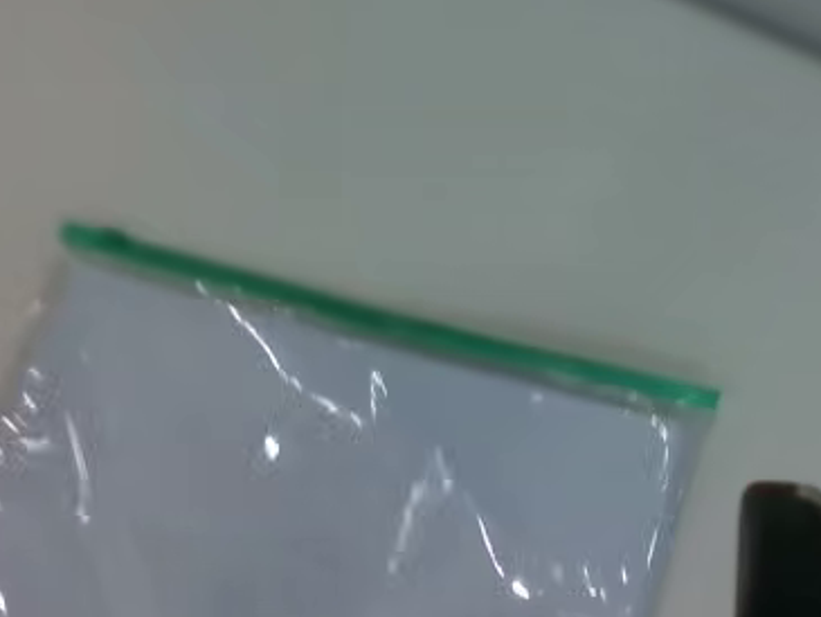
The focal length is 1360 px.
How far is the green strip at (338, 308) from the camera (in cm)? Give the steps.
Physical size ≈ 33.2 cm
Edges: (62, 234), (714, 409)
Size in pixels = √((714 - 62)² + (409 - 234)²) = 675 px
Depth = focal length × physical size / size in pixels = 1360 × 33.2 / 675 = 66.9 cm
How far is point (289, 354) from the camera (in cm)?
65.8
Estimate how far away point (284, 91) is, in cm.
71.5
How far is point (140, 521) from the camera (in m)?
0.628
